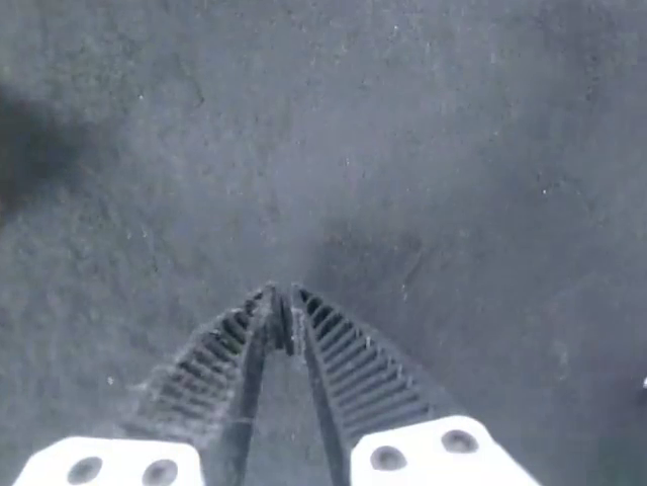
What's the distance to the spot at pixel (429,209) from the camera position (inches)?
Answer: 6.0in
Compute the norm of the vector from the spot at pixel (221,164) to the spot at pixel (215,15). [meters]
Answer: 0.048m
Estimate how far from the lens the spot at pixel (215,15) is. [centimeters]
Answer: 14.8cm
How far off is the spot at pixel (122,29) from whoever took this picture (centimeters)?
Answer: 14.6cm
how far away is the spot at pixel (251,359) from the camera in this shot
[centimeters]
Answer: 10.4cm
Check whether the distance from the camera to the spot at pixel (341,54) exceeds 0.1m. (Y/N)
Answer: Y
